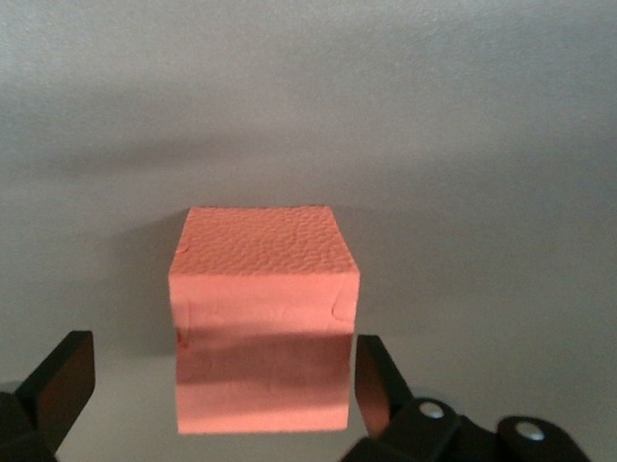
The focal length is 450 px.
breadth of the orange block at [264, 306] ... 2.2 inches
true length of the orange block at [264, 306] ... 3.2 inches
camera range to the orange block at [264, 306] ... 5.3 inches
